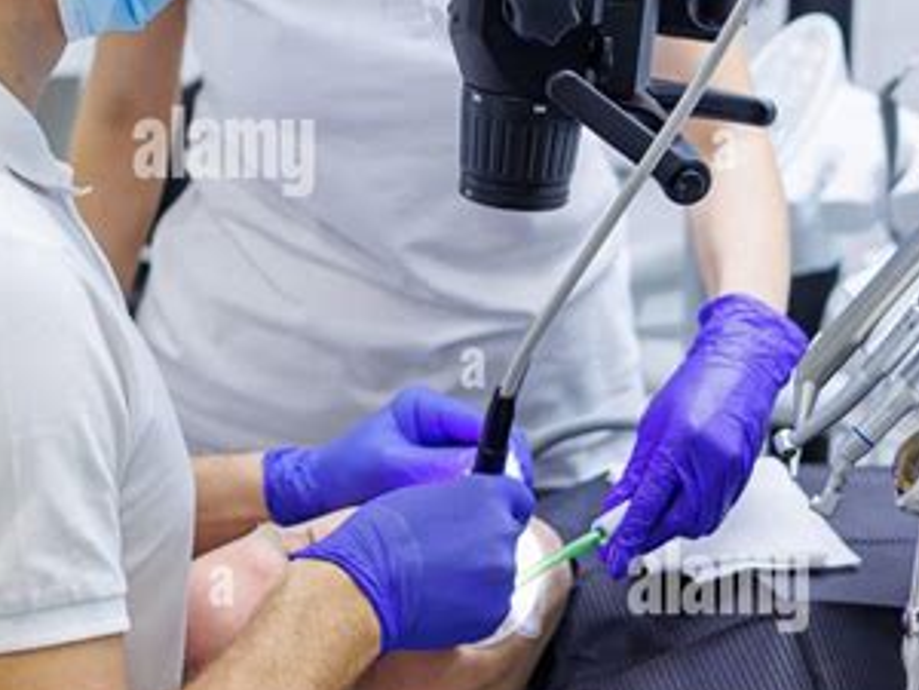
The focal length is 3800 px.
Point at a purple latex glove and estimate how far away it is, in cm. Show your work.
Position in the image: (703, 427)
Opposite edges: (623, 575), (770, 305)
Size in the image = √((770 − 623)² + (575 − 305)²) = 307 px
Real size ≈ 20.1 cm
Distance from the camera = focal length × real size / size in the image = 3800 × 20.1 / 307 = 248.8 cm
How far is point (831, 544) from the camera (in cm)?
248.6
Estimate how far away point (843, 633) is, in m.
2.39
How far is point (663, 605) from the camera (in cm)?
248.5
